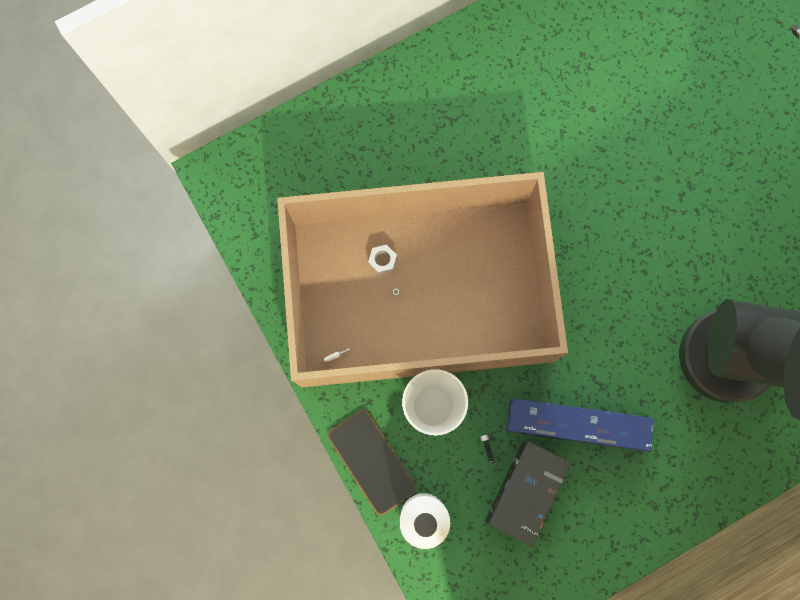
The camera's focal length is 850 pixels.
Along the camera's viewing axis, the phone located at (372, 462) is one hundred twenty-five centimetres out.
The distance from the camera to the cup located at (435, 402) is one hundred twenty-seven centimetres.
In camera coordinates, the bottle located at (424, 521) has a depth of one hundred nine centimetres.
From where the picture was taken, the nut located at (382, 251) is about one hundred thirty centimetres away.
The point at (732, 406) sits one hundred twenty-seven centimetres from the camera.
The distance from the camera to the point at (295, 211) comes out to one hundred twenty-five centimetres.
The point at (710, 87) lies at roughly one hundred thirty-six centimetres from the camera.
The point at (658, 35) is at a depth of one hundred thirty-seven centimetres.
